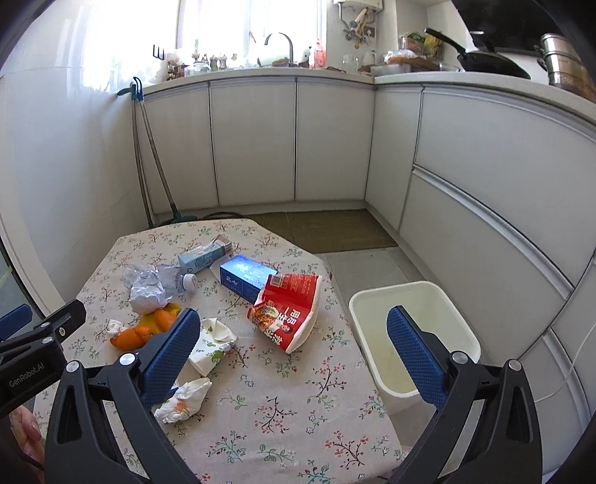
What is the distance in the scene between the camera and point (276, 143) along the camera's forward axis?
40.03 inches

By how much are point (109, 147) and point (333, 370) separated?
41.16 inches

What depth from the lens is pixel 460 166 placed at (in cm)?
52.6

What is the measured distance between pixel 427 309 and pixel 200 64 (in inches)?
65.89

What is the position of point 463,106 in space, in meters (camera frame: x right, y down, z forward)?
(0.498, -0.412, 0.439)

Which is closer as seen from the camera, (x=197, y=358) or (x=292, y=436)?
(x=292, y=436)

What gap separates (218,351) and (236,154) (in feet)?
3.136

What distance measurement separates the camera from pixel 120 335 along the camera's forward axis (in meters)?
0.281

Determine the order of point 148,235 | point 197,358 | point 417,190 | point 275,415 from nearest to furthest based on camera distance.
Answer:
point 275,415, point 197,358, point 148,235, point 417,190

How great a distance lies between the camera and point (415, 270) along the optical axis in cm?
87.2

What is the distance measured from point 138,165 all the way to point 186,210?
397mm

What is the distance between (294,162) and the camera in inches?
42.67

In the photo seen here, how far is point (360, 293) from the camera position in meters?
0.415

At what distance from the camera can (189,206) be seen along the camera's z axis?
44.23 inches

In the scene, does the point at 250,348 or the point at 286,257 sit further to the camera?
the point at 286,257

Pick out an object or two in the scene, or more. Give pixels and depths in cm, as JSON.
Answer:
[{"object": "white bin", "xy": [370, 329], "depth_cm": 46.6}, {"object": "red snack bag", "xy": [292, 311], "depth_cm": 35.3}]

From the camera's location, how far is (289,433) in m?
0.215

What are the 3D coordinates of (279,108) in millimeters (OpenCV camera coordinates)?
(-64, -634, 922)
